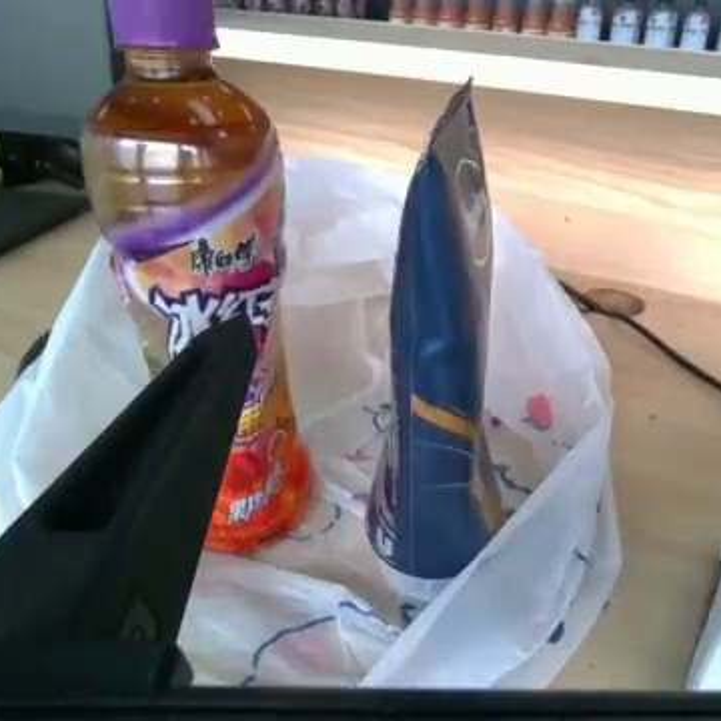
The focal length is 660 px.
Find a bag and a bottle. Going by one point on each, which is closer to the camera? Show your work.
Bag: pixel (293, 617), depth ≈ 25.9 cm
Bottle: pixel (181, 153), depth ≈ 19.9 cm
Comparison: 19.9 < 25.9
Answer: bottle
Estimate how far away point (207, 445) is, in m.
0.100
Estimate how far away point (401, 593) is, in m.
0.269
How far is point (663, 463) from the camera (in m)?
0.359
